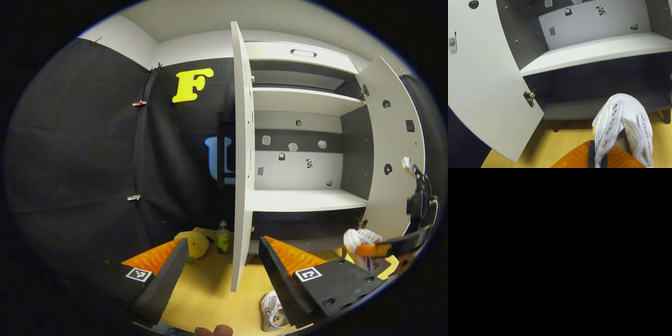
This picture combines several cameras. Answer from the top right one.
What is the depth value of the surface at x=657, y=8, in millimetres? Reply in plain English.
In camera coordinates, the surface at x=657, y=8 has a depth of 262 mm.
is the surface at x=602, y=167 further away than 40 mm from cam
yes
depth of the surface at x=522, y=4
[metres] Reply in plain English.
Relative to the camera, the surface at x=522, y=4 sits at a depth of 0.457 m.
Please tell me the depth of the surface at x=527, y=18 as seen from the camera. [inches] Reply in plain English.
From where the picture was taken, the surface at x=527, y=18 is about 19.6 in away.
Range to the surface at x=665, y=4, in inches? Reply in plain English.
The camera is separated from the surface at x=665, y=4 by 7.9 in.
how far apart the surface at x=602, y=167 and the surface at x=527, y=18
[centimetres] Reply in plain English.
Measured in 3D, the distance from the surface at x=602, y=167 to the surface at x=527, y=18 is 60.3 cm.
